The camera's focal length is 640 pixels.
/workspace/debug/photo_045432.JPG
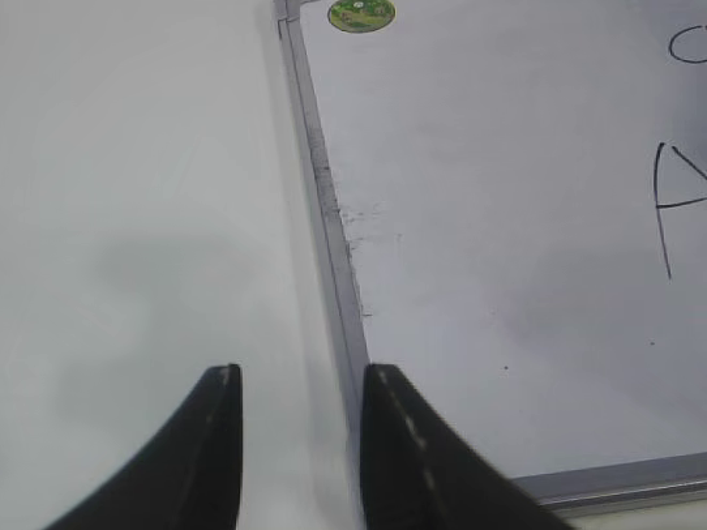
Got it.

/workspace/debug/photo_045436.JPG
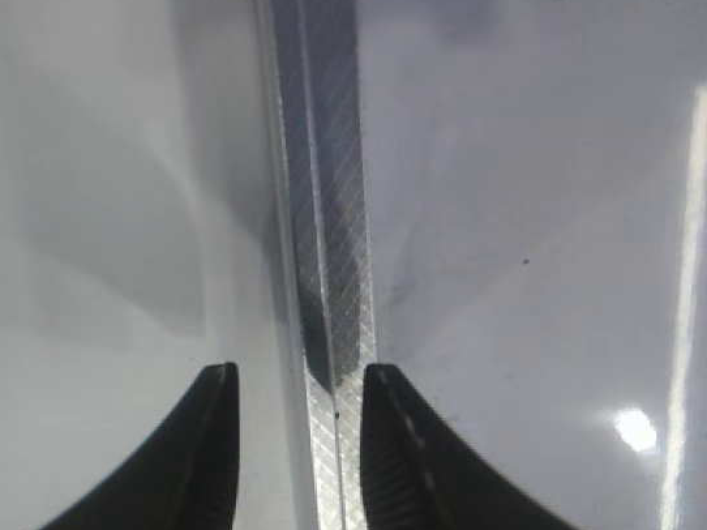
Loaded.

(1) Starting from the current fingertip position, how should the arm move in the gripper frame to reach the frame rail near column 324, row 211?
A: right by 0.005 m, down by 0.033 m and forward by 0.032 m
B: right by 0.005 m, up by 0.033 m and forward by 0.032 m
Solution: B
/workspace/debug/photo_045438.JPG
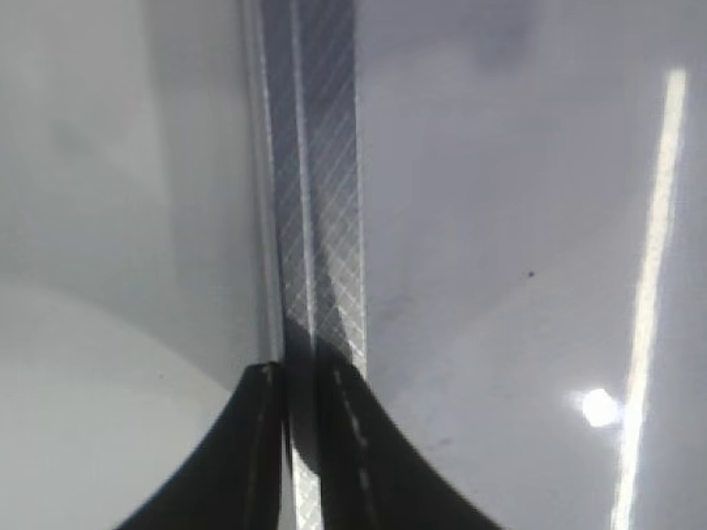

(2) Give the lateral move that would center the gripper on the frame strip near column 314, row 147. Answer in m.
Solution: Right by 0.002 m
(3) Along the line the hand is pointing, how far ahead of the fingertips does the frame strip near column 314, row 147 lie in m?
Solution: 0.015 m
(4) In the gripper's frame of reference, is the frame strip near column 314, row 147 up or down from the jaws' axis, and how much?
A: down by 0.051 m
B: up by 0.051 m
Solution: B
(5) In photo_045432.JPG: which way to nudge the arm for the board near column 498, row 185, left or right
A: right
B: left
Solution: A
